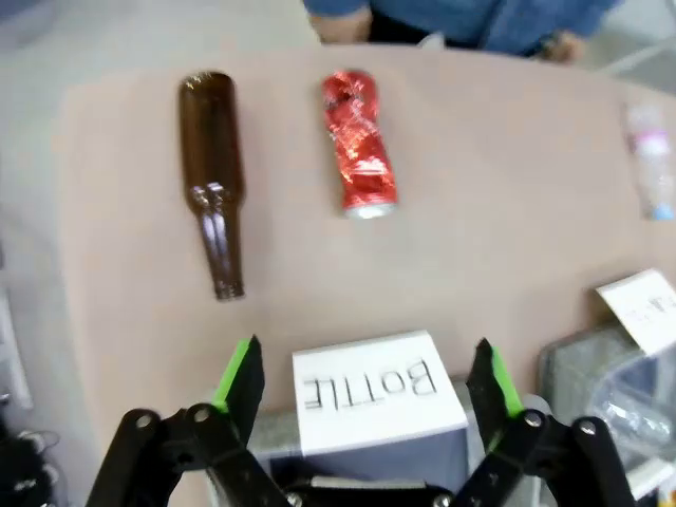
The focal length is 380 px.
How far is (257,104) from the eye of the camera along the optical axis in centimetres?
28.9

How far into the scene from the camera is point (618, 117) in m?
0.346

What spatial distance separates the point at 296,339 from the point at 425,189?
163 millimetres

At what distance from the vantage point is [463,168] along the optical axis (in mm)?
319

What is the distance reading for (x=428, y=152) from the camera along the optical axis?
313 mm

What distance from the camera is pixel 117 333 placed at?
0.274 meters

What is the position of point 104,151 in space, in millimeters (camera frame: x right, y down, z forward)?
(-188, -92, 272)

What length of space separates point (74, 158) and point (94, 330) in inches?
5.68

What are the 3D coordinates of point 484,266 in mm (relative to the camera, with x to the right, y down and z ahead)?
(137, 4, 322)

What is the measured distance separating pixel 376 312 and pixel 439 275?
0.208 ft

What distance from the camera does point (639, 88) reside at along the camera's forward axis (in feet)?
1.154

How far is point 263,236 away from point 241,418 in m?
0.192

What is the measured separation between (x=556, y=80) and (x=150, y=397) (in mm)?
493

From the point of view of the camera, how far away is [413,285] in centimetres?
31.0

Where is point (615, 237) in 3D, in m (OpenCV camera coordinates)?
(0.323, -0.028, 0.348)

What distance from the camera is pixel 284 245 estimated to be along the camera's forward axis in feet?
0.971

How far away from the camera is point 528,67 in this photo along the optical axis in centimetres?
32.0

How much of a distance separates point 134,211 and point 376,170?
191 millimetres
